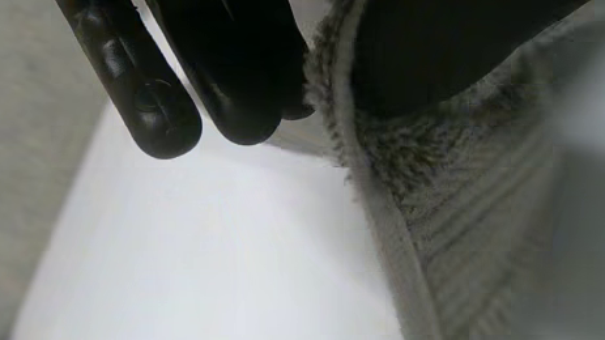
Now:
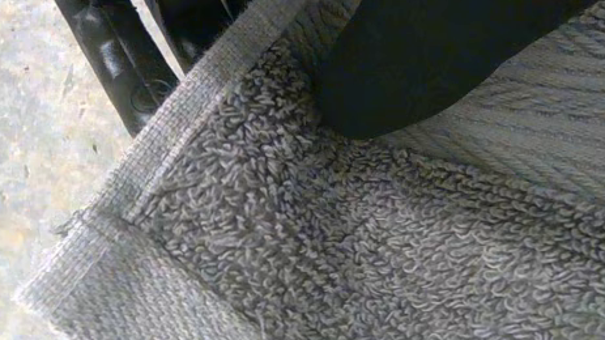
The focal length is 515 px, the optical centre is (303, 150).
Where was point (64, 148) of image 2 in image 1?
[6, 65]
